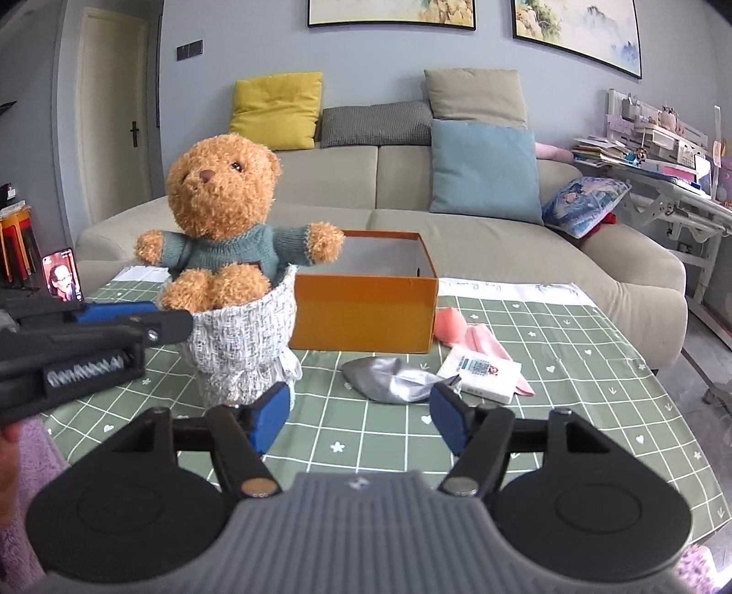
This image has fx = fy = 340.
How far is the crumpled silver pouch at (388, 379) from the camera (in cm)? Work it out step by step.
Real size: about 13.6 cm
Edges: (345, 378), (460, 382)
Size in the image = sqrt((460 - 345)^2 + (382 - 378)^2) = 115 px
Distance from the camera = focal length * real size / size in the image = 340 * 13.6 / 115 = 40.2 cm
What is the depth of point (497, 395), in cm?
37.1
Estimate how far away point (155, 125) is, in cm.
231.0
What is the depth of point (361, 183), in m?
1.307
